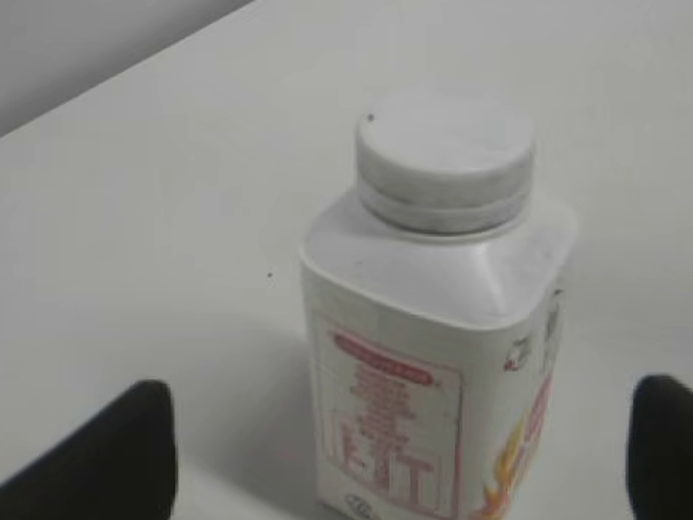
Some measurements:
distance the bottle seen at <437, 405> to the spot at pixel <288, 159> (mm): 207
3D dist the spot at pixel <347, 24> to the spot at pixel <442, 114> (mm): 328
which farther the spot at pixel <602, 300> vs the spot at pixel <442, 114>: spot at pixel <602, 300>
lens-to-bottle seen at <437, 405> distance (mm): 168
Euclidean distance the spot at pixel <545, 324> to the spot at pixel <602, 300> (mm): 115
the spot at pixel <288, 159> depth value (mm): 353
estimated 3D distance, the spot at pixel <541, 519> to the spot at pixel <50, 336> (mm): 176
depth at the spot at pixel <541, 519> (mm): 209
